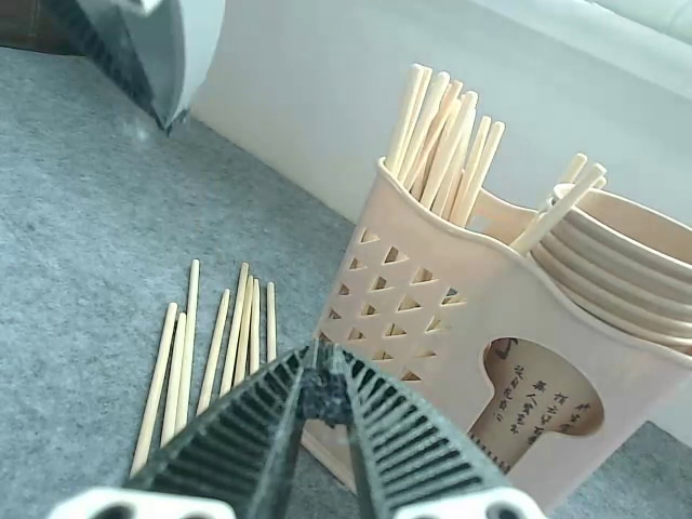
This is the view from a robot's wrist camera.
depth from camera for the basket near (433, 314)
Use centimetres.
Its depth is about 20.7 centimetres.
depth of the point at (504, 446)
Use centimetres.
I'd estimate 21.2 centimetres.
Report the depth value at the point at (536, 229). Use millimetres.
Close to 177 millimetres.
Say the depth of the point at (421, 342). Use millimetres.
Estimated at 214 millimetres.
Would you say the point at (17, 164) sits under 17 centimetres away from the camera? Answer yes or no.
no
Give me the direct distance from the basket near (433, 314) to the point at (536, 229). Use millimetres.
56 millimetres
